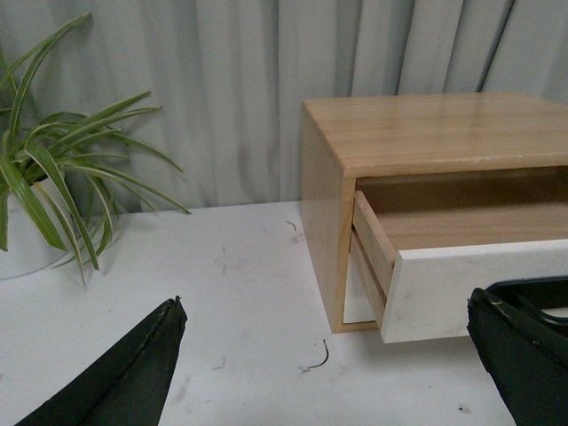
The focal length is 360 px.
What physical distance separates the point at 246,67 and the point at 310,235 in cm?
26.7

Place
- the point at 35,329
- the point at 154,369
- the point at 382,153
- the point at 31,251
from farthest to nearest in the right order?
the point at 31,251, the point at 35,329, the point at 382,153, the point at 154,369

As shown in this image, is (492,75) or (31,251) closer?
(31,251)

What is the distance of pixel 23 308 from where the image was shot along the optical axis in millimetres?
432

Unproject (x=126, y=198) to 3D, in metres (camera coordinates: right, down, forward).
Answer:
(-0.274, -0.034, 0.614)

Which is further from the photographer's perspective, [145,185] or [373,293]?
[145,185]

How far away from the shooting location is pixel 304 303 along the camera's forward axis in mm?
447

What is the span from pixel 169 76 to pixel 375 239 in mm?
417

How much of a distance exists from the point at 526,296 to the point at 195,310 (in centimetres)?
34.2

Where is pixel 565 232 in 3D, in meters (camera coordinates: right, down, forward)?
(0.284, 0.014, 0.354)

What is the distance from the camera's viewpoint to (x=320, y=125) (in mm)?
405

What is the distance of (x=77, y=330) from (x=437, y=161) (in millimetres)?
424

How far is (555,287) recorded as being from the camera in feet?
0.74

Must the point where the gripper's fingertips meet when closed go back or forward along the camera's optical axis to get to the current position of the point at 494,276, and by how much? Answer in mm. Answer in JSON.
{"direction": "forward", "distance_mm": 123}

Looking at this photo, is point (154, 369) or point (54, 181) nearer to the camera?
point (154, 369)

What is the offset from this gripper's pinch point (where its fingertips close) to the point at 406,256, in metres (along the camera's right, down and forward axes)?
(0.065, 0.002, 0.112)

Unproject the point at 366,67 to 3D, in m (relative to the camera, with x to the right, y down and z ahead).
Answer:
(0.126, -0.228, 0.535)

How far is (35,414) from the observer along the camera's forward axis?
0.203ft

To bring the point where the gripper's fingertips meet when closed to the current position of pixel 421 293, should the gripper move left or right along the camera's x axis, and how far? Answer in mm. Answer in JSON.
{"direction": "right", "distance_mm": 79}

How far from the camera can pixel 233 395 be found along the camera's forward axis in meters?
0.34

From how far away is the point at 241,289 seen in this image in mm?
467

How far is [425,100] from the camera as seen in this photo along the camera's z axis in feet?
1.67

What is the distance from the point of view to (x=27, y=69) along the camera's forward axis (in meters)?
0.47

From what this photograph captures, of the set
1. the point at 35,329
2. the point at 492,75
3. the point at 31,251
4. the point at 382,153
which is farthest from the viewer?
the point at 492,75

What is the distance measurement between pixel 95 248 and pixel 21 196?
0.15 metres

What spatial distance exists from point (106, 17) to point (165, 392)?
1.771 feet

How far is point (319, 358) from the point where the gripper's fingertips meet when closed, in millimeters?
304
